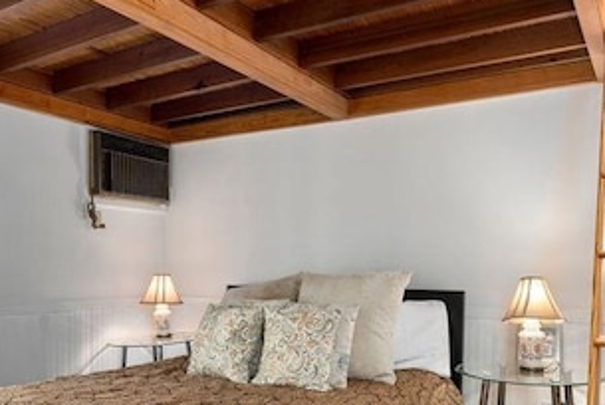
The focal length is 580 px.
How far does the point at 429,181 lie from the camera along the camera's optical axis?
140 inches

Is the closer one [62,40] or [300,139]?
[62,40]

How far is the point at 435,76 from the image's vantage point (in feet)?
11.8

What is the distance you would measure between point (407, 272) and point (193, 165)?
1984 mm

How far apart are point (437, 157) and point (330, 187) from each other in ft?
2.40

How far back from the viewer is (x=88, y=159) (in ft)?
13.2

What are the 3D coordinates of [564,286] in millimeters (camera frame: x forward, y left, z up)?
(3083, -1392, -460)

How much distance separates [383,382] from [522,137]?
62.3 inches

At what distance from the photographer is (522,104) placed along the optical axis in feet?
11.0

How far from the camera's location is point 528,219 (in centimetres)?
323

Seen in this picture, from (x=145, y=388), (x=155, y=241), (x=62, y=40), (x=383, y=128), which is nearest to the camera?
(x=145, y=388)

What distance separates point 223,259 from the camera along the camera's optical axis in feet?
14.1

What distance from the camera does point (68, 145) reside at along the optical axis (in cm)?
393

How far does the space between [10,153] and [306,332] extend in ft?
7.11

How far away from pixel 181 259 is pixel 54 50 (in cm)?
189

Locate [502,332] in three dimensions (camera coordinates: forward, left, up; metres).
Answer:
(3.18, -1.11, -0.73)

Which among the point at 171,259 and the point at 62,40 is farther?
the point at 171,259

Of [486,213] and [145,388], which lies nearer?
[145,388]

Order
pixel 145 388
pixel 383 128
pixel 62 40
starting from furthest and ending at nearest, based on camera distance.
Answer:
pixel 383 128 → pixel 62 40 → pixel 145 388

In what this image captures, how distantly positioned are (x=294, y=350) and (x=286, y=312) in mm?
211

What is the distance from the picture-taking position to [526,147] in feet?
10.8

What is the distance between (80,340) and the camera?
3.78m

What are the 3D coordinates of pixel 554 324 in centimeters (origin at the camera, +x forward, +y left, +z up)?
(302, -132, -65)
